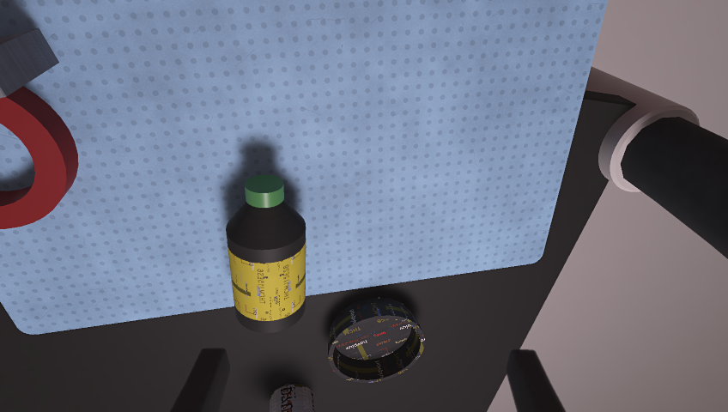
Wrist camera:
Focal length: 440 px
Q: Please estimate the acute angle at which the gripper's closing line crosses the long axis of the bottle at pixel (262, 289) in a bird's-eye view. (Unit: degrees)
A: 86°
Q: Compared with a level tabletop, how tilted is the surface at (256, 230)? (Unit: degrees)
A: 40°
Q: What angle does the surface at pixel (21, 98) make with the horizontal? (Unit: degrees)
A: 90°
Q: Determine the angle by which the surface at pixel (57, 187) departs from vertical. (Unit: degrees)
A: 90°
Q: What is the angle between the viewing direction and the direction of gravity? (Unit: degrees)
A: 34°
